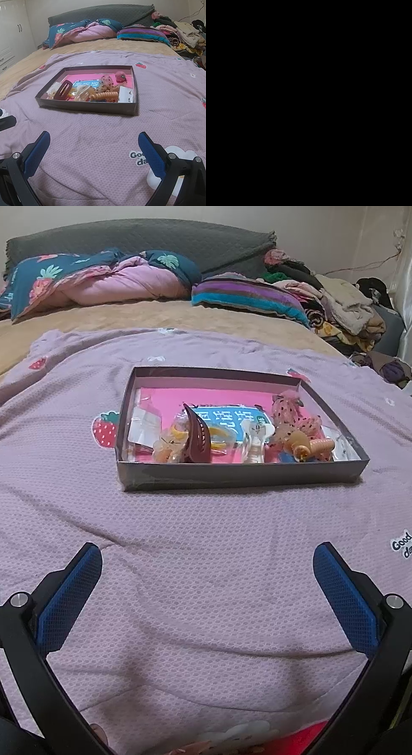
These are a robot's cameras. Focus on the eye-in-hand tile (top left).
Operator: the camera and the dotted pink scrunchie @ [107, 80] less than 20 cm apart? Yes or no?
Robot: No.
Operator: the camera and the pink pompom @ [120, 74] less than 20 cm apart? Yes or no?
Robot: No.
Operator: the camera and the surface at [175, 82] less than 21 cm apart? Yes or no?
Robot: No.
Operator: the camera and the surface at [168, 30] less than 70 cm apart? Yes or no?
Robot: No.
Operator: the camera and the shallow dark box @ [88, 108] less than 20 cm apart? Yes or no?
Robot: No.
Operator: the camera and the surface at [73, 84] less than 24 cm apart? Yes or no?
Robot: No.
